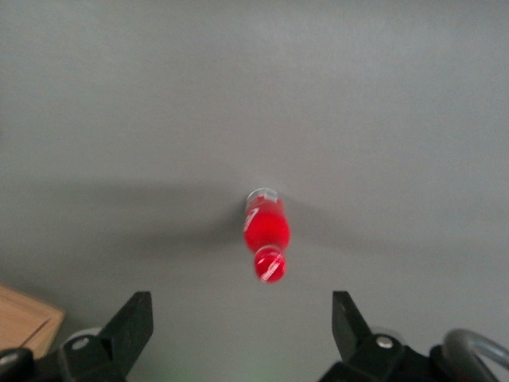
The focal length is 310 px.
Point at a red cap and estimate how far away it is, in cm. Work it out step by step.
Location: (269, 258)
Endpoints: (270, 246), (270, 282)
Apparent size = 282 - 246 = 36 px
Physical size ≈ 3.0 cm
Depth = focal length × physical size / apparent size = 310 × 3.0 / 36 = 25.8 cm
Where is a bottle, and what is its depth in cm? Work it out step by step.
Location: (266, 226)
Endpoints: (244, 235), (289, 235)
Apparent size = 289 - 244 = 45 px
Physical size ≈ 4.5 cm
Depth = focal length × physical size / apparent size = 310 × 4.5 / 45 = 31.0 cm
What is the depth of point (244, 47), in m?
0.38
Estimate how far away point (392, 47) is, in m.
0.38
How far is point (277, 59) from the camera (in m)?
0.38
